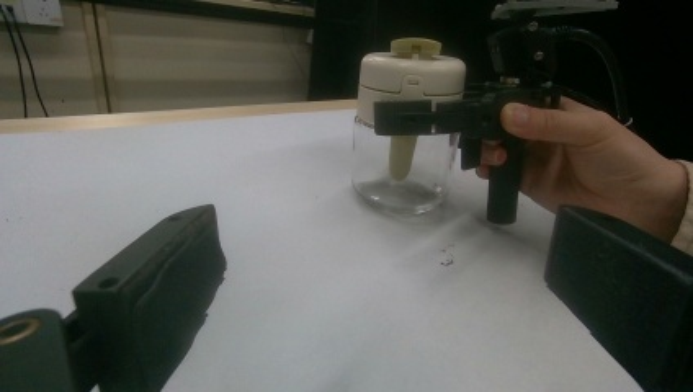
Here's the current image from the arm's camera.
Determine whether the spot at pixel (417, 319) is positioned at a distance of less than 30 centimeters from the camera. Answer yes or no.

Yes.

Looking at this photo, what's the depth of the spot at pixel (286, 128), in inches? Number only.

16.7

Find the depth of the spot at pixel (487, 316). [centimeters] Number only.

21.1

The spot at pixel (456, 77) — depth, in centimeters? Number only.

24.6

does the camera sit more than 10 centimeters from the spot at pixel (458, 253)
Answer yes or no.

Yes.

